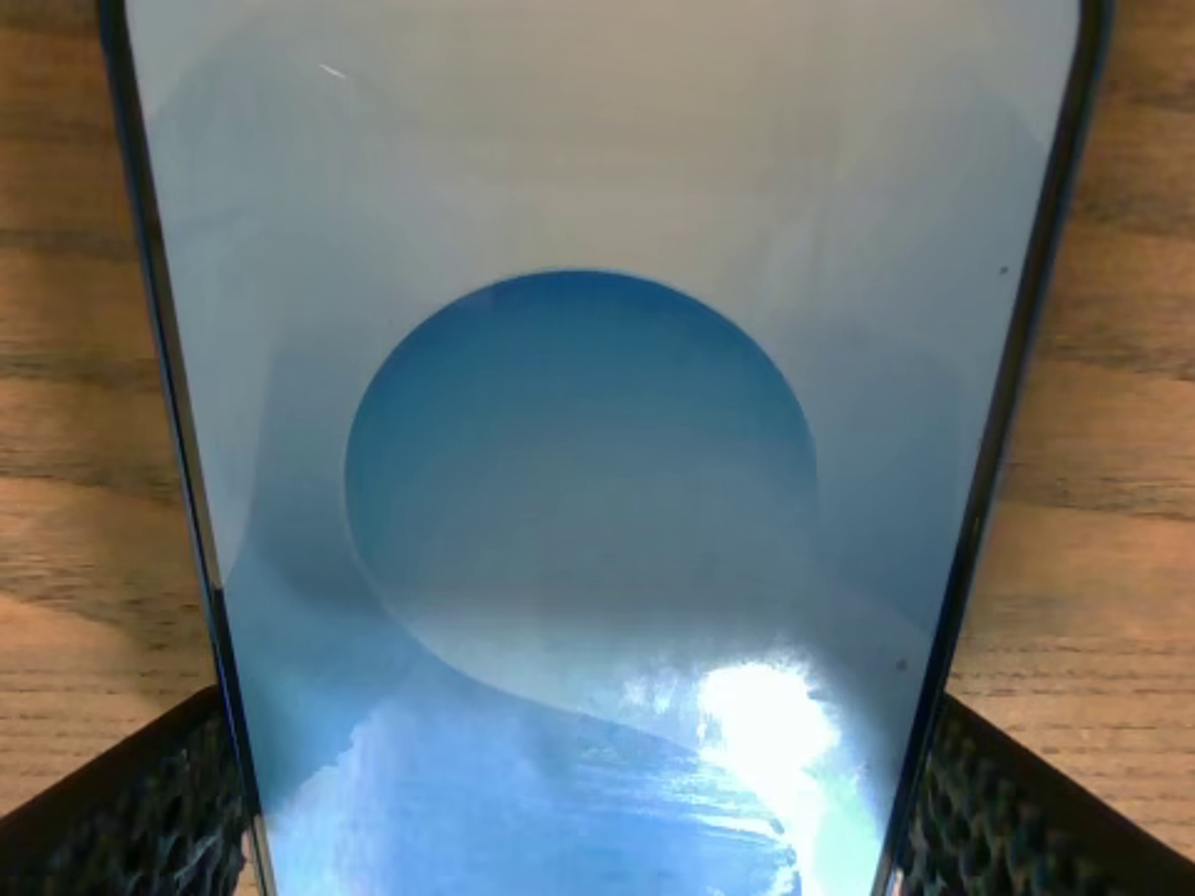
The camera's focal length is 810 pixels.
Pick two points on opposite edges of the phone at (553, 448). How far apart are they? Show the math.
Actual span ~ 7.6 cm
Edge pixels: (180, 448), (999, 448)
Apparent span = 999 - 180 = 819 px
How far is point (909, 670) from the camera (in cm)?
8.2
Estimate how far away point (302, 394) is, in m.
0.070
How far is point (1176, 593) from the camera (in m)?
0.088
